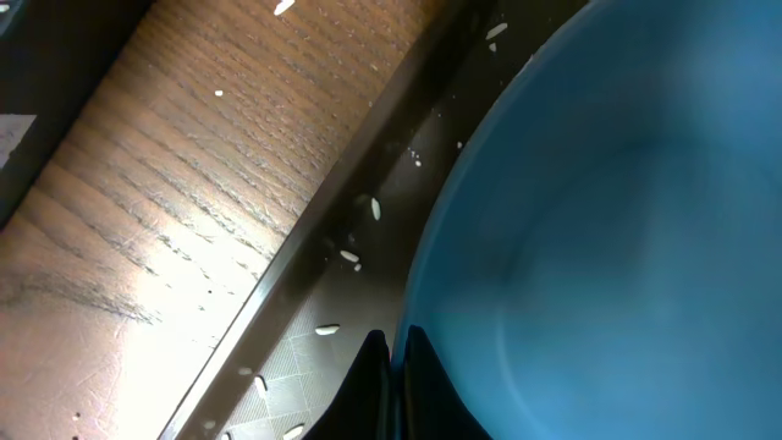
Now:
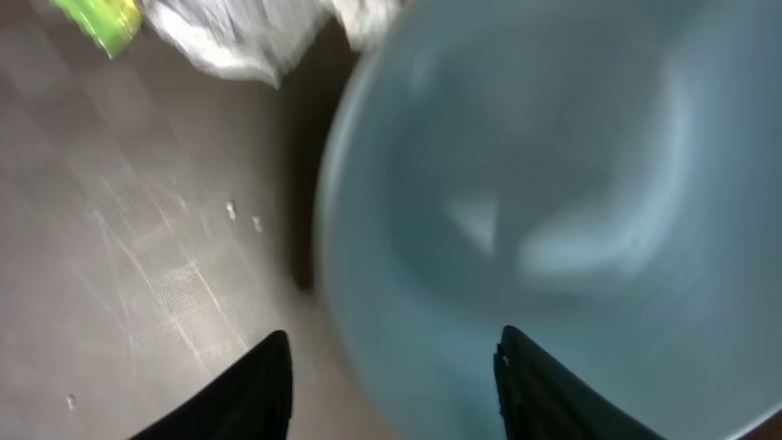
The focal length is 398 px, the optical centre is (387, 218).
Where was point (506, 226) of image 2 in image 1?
out of view
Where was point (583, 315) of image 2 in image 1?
out of view
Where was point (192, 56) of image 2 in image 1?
out of view
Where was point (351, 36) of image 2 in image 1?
out of view
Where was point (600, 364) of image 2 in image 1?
out of view
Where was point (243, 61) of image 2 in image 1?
out of view
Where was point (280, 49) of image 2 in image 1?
out of view
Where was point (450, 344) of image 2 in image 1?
out of view
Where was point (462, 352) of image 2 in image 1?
out of view
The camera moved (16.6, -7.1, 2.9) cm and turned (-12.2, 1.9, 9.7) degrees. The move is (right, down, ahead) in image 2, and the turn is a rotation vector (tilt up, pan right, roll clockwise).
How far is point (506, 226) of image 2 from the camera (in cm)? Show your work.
Match in image 1: out of view, so can't triangulate
Depth by eye ≈ 12.2 cm
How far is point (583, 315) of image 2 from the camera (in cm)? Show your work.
Match in image 1: out of view, so can't triangulate
Depth by eye ≈ 13.8 cm
